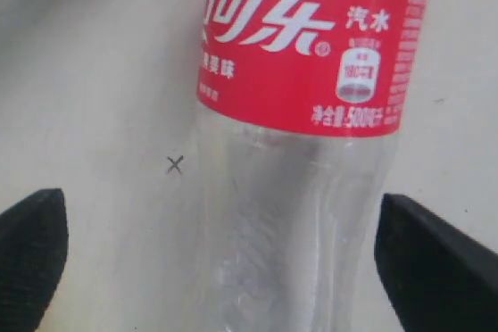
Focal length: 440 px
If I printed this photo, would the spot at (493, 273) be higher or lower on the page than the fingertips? In the photo, the spot at (493, 273) appears lower than the fingertips.
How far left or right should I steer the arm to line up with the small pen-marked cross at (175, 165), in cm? About 2.1 centimetres to the left, I think.
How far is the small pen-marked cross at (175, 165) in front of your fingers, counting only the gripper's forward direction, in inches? 2.3 inches more.
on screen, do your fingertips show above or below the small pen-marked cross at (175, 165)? The fingertips appear below the small pen-marked cross at (175, 165) in the image.
